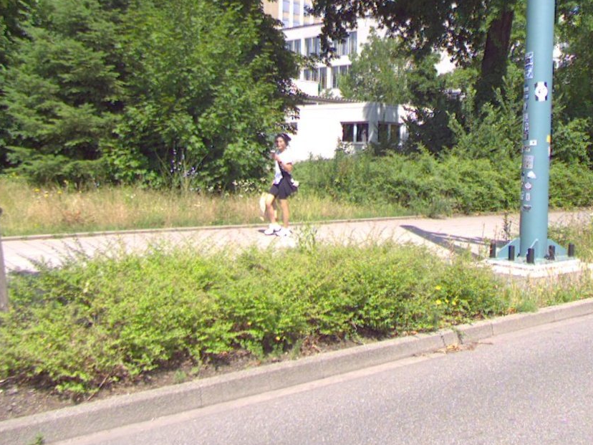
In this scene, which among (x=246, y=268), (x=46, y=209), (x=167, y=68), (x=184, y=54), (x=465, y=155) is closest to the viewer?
(x=246, y=268)

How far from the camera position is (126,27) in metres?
16.2

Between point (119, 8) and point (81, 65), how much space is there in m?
1.60

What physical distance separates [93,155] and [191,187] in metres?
2.62

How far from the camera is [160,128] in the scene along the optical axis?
49.9ft

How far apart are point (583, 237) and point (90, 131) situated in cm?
1025

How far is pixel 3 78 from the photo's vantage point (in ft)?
60.3

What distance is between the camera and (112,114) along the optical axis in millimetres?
15578

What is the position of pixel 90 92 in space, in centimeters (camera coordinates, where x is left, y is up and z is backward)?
(448, 273, -1539)

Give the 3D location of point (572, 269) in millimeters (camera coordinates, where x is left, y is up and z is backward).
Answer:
(-3136, -508, -8089)

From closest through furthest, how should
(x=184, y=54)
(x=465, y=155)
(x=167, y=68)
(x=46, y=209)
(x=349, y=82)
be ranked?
1. (x=46, y=209)
2. (x=184, y=54)
3. (x=167, y=68)
4. (x=465, y=155)
5. (x=349, y=82)

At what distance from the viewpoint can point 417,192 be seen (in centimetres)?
1568

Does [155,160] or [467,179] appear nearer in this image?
[155,160]

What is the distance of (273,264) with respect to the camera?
6.12 m

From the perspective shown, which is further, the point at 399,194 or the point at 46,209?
the point at 399,194

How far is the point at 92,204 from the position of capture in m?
11.9

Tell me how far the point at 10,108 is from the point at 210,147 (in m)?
4.47

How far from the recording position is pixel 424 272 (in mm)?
7507

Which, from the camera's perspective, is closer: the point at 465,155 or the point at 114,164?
the point at 114,164

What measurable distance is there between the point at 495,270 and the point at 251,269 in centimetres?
266

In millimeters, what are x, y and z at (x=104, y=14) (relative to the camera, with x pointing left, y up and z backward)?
(4289, 4470, -15647)

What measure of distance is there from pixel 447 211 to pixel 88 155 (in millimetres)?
8123

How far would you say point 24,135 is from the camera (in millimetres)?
17744
